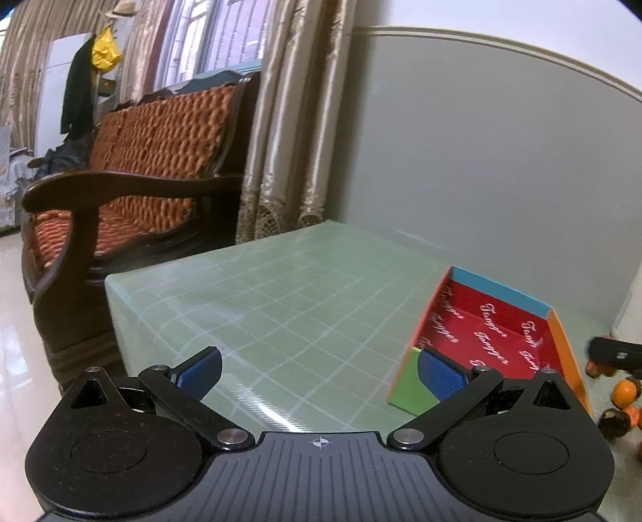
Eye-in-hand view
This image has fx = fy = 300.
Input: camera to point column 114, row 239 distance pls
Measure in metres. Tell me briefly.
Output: Around 0.720 m.
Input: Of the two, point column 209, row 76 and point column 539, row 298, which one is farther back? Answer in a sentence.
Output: The more distant is point column 209, row 76.
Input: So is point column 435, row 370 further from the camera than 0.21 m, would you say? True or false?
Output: false
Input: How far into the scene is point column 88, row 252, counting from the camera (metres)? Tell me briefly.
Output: About 0.477 m from the camera.
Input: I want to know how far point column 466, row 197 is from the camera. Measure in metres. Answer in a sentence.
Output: That's 0.582 m.
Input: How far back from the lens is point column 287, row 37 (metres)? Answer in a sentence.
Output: I'd estimate 0.546 m.
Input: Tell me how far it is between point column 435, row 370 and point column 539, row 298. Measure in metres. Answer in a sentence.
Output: That's roughly 0.597 m.
